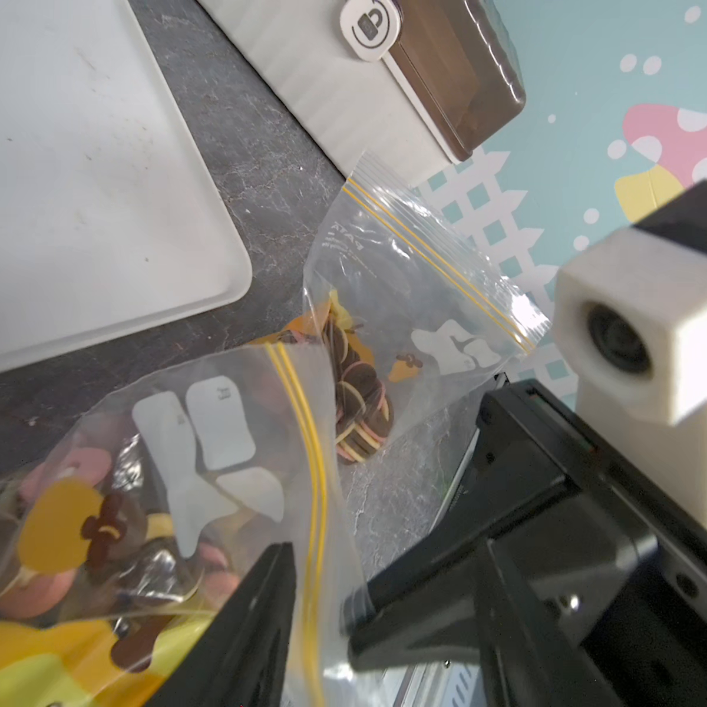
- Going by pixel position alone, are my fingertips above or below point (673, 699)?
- Above
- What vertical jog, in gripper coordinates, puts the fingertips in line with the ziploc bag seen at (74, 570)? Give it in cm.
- Down: 2.8 cm
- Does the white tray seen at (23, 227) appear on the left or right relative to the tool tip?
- Left
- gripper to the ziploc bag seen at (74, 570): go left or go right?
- Left
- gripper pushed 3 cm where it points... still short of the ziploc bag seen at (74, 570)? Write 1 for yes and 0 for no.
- 0
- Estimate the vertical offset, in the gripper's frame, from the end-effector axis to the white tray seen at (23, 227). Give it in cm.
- Up: 4.4 cm
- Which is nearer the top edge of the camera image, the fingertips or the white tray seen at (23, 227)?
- The white tray seen at (23, 227)
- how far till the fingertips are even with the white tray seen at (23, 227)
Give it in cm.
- 15.7 cm
